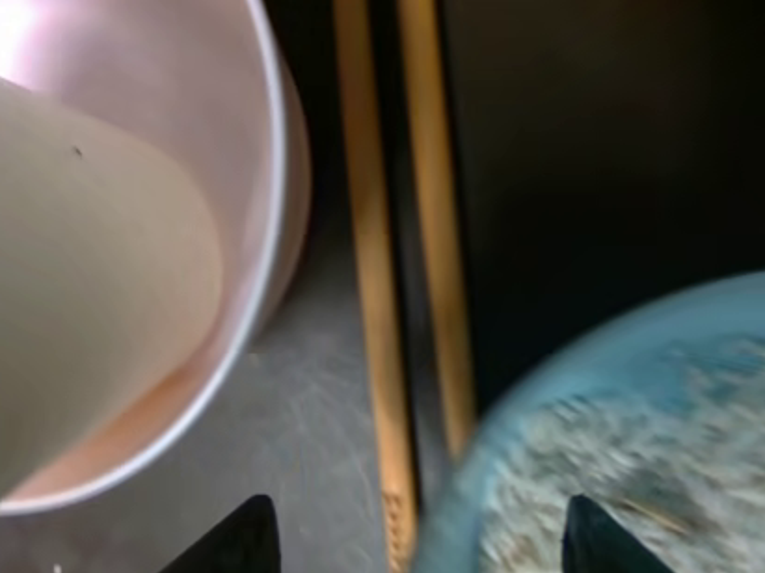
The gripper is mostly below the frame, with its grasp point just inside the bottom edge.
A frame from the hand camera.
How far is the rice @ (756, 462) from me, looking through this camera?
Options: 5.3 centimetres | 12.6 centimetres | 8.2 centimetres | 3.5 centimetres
12.6 centimetres
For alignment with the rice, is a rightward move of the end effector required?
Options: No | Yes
Yes
